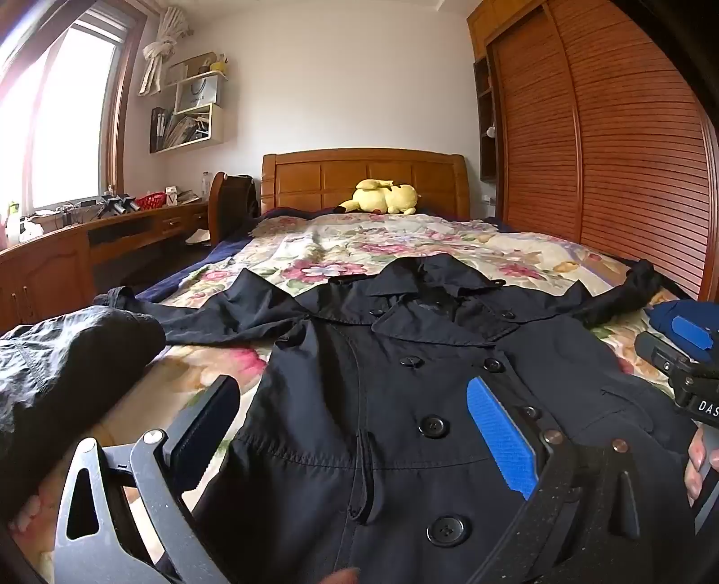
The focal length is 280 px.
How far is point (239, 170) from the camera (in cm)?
170.4
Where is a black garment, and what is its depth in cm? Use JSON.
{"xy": [340, 469], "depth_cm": 16.4}
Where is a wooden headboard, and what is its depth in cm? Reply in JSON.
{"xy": [313, 179], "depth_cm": 168.7}
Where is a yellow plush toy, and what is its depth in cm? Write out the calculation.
Pixel: (373, 195)
Opposite edges: (353, 194), (417, 199)
Size in the image = √((417 - 353)² + (199 - 194)²) = 64 px
True size ≈ 37.1 cm
Distance from the camera = focal length · true size / size in the image = 280 · 37.1 / 64 = 162.3 cm
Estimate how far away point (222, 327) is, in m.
0.365
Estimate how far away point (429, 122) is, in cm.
163.3
